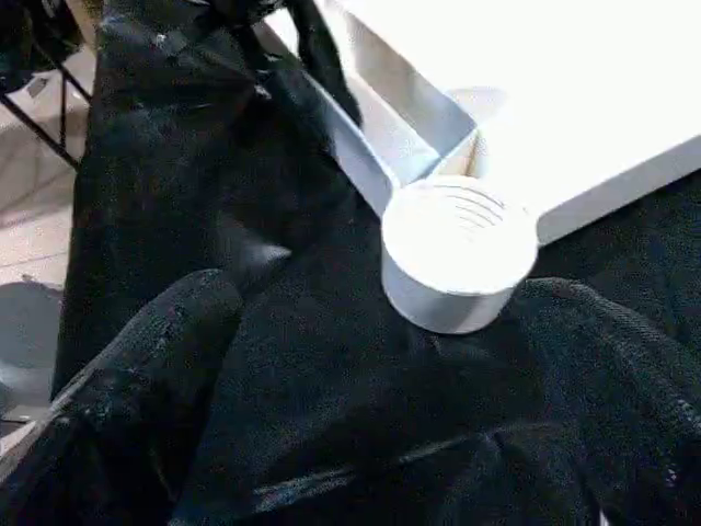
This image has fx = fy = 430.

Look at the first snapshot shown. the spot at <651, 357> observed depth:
0.065 m
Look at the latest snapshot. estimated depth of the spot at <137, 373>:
0.063 m
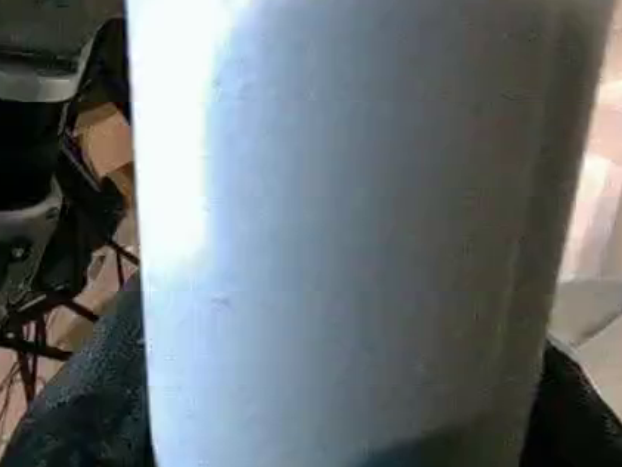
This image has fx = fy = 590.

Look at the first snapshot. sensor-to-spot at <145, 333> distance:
0.070 m
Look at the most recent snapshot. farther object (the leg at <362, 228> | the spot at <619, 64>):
The spot at <619, 64>
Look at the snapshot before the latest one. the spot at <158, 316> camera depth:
0.074 m
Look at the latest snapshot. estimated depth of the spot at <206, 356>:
0.060 m
